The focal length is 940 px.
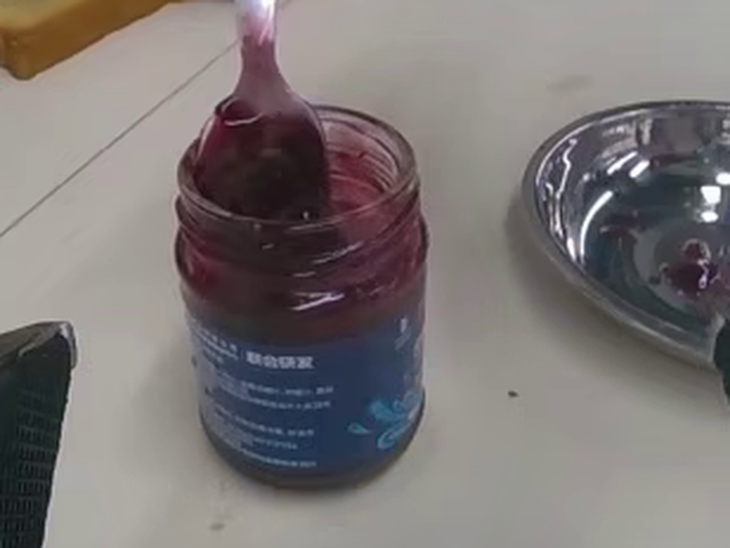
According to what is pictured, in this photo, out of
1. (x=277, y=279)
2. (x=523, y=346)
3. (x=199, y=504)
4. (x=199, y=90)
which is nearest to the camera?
(x=277, y=279)

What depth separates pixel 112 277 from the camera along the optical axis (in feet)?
0.967

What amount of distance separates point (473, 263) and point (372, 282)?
0.111 meters

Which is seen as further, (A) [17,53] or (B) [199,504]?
(A) [17,53]

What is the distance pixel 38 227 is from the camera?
12.42 inches

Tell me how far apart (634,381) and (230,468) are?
0.113 m

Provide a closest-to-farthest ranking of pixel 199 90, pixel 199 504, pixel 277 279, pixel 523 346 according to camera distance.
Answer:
1. pixel 277 279
2. pixel 199 504
3. pixel 523 346
4. pixel 199 90

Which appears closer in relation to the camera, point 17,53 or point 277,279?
point 277,279

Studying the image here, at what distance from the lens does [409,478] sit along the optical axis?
236 millimetres

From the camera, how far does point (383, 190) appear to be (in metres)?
0.205

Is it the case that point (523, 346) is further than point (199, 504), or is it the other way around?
point (523, 346)

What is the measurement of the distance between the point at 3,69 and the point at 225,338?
0.269m

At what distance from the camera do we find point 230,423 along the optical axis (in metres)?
0.226

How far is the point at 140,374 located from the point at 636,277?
0.153 metres

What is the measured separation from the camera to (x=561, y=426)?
250 mm

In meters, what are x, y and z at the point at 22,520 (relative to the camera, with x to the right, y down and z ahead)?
(-0.031, 0.022, 0.082)

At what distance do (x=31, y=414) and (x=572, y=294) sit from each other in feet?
0.744

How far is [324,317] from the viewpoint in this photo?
0.645 ft

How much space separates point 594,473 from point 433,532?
0.045m

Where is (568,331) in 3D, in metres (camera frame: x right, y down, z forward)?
(0.059, 0.017, 0.279)

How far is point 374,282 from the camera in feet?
0.646

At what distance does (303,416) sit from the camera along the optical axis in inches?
8.43

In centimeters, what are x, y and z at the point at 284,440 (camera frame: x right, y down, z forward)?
(-1.9, 3.9, 22.0)
